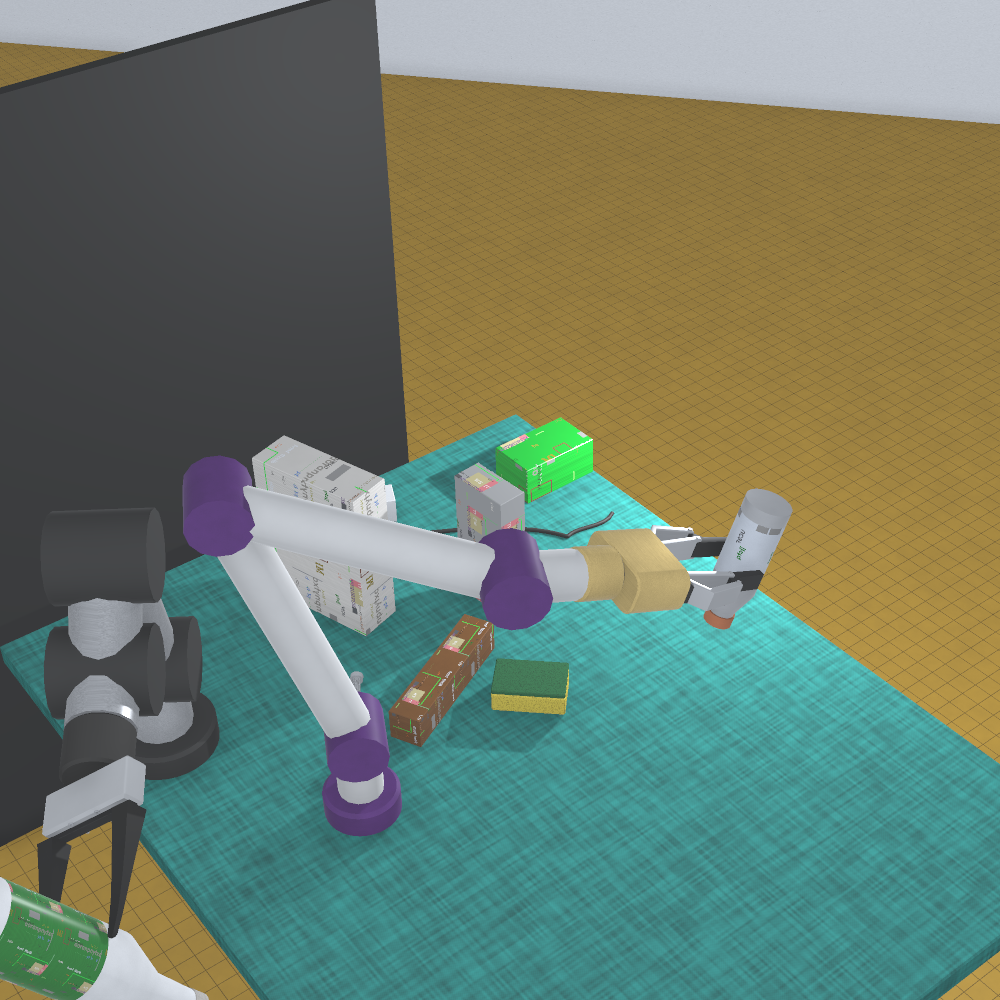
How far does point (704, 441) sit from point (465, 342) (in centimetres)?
65.8

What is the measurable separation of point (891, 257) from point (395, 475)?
217.7 cm

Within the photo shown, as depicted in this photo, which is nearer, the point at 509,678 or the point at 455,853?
the point at 455,853

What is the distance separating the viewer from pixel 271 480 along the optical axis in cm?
197.3

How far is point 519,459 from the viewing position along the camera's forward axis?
2.215 metres

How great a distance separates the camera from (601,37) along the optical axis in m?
4.805

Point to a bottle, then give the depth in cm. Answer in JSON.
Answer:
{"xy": [750, 545], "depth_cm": 163.6}

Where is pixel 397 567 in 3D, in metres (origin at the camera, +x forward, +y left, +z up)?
(1.504, 0.094, -0.062)

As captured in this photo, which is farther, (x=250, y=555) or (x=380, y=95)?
(x=380, y=95)

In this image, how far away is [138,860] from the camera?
8.536 ft

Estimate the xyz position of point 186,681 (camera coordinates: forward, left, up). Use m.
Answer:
(1.769, 0.338, -0.196)

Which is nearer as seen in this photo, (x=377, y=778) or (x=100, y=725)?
(x=100, y=725)

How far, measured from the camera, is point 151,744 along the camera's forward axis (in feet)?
6.031

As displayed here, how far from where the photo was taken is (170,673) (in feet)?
5.791

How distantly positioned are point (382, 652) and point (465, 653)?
0.122m

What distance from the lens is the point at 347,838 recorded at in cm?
176.8

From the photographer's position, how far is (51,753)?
2601mm

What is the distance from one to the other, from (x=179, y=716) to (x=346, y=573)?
27.4 cm
